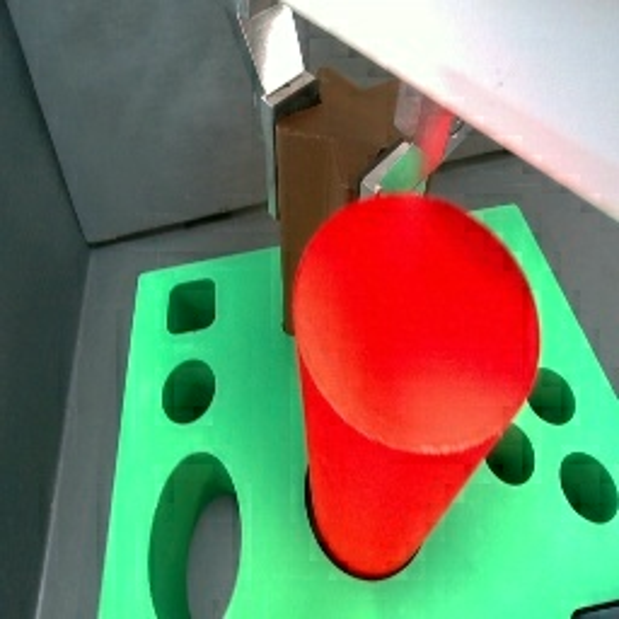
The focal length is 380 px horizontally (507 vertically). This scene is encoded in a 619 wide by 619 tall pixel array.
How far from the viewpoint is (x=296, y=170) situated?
0.436 ft

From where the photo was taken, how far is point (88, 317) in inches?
10.76

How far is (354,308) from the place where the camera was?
0.256 feet

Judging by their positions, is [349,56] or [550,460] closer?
[550,460]

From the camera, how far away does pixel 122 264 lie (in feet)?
0.96

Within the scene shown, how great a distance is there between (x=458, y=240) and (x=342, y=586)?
111 mm

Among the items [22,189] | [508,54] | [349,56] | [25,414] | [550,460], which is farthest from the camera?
[349,56]

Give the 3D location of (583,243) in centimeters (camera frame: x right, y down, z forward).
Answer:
(20.7, -3.8, 27.6)

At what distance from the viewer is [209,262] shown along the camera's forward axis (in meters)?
0.22

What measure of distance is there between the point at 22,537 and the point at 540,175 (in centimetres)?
40.0

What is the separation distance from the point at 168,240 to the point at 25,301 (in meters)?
0.10

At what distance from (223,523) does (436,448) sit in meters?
0.17

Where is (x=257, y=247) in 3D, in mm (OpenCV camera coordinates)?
(-35, -37, 293)

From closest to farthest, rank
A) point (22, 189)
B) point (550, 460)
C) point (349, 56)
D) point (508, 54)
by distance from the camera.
point (508, 54) < point (550, 460) < point (22, 189) < point (349, 56)

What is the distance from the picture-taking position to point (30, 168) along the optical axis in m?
0.26

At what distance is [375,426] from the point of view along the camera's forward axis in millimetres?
67

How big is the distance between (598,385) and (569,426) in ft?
0.08

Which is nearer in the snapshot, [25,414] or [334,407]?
[334,407]

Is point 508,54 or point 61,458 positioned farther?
point 61,458

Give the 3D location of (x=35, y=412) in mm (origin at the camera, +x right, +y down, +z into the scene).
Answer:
(-155, 44, 217)

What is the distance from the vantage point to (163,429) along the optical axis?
17.8 centimetres

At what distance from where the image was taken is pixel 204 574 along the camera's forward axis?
7.56 inches

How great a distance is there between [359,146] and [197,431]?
0.390ft
